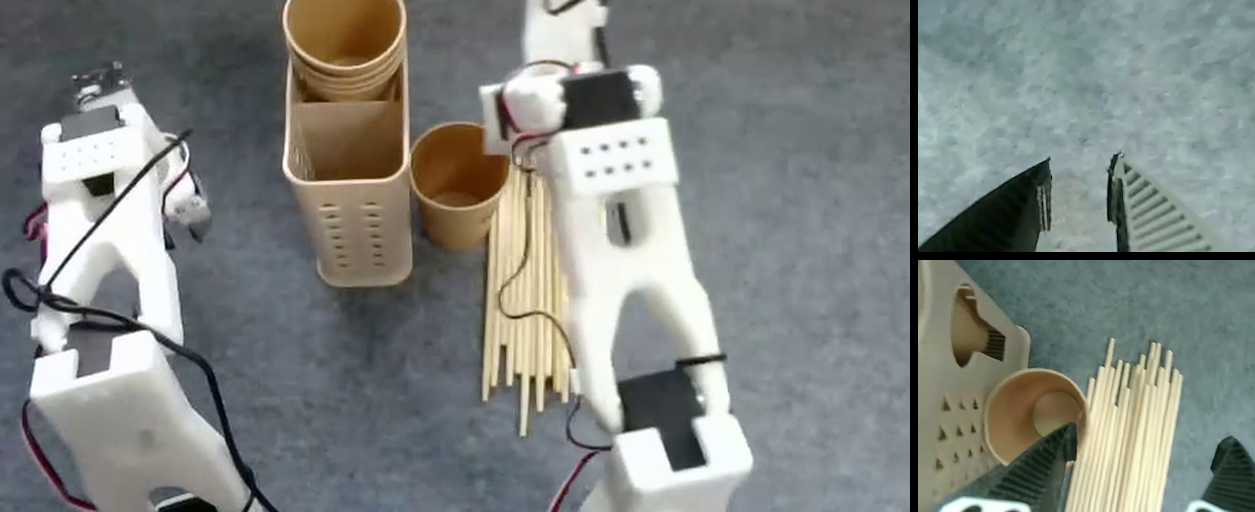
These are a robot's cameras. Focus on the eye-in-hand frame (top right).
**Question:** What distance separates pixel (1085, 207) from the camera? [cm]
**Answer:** Around 14.7 cm

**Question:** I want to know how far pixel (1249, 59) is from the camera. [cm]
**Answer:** Around 12.9 cm

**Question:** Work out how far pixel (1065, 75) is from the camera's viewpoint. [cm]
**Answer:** Around 12.9 cm

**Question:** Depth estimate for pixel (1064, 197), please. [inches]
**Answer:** Around 5.7 in

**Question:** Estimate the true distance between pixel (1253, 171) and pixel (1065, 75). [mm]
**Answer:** Around 68 mm

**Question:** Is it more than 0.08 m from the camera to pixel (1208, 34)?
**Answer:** Yes

